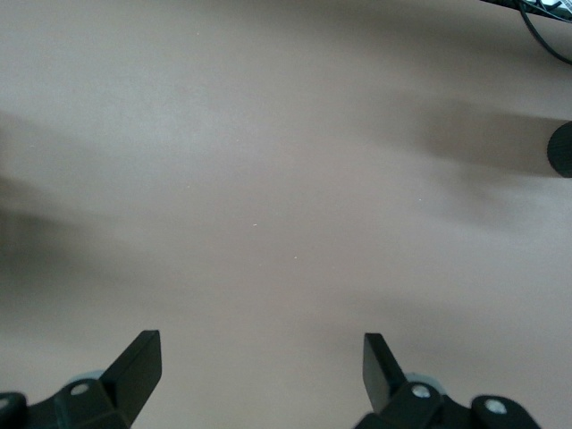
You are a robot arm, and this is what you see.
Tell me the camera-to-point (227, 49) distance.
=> Roughly 57.2cm
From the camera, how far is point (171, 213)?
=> Roughly 59.4cm
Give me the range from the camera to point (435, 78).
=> Roughly 57.0cm
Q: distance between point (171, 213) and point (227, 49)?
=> Roughly 29.0cm
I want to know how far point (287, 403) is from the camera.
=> Roughly 61.6cm
